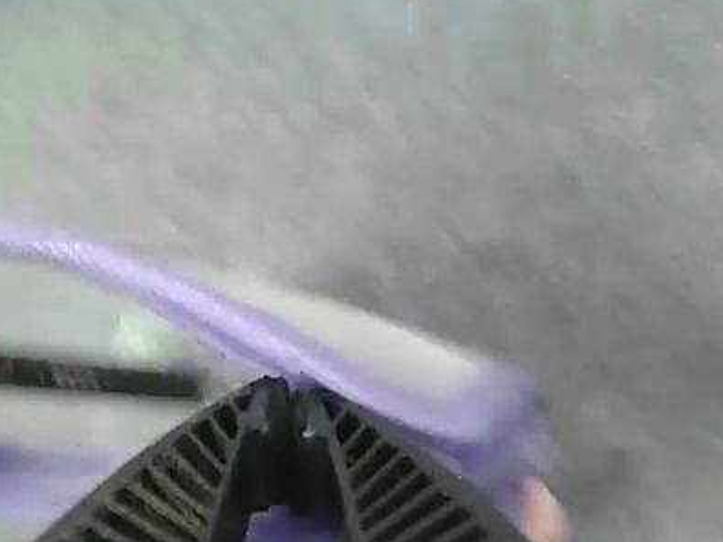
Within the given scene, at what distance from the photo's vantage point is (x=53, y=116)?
415mm

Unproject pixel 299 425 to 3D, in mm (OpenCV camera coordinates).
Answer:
(-9, 23, 125)

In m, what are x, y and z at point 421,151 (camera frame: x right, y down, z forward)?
(0.026, -0.052, 0.357)

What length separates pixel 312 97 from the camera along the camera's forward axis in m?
0.381

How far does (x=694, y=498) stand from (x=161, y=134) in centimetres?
27.6

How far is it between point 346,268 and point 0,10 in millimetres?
260

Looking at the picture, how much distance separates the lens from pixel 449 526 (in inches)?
3.85

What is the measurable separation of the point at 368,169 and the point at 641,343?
0.134 m

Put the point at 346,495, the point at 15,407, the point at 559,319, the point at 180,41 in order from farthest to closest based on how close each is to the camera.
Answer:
1. the point at 180,41
2. the point at 15,407
3. the point at 559,319
4. the point at 346,495

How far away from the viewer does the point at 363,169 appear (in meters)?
0.360

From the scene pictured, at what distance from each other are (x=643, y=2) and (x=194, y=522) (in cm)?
32.9

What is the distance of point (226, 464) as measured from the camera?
0.364ft

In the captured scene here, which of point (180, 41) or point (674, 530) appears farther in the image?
point (180, 41)

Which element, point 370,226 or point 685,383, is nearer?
point 685,383

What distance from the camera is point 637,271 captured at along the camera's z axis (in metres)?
0.315

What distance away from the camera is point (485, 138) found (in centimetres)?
35.2

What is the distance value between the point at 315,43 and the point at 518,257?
14.8 centimetres

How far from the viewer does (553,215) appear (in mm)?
331

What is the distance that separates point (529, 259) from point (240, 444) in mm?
230

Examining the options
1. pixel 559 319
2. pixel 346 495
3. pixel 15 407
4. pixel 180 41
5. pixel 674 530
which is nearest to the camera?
pixel 346 495

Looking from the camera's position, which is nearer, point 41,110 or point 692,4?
point 692,4

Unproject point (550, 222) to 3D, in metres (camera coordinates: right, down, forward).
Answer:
(0.076, -0.019, 0.331)

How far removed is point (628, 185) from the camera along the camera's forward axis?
1.077 ft
